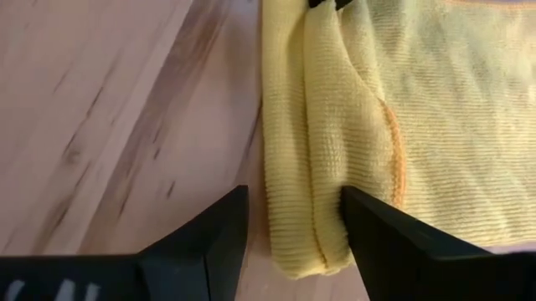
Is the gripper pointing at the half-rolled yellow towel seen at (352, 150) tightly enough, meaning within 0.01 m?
No
